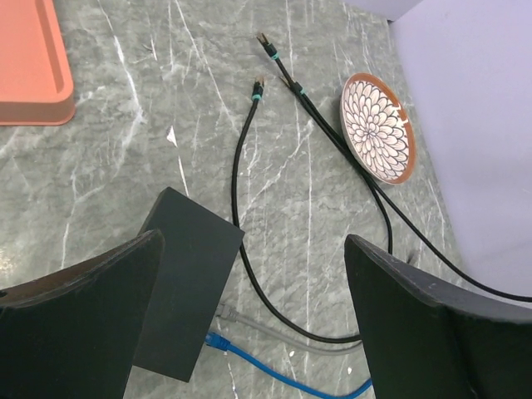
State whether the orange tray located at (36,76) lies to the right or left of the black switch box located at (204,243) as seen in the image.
Left.
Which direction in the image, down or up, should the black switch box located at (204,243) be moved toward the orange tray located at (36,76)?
Up.
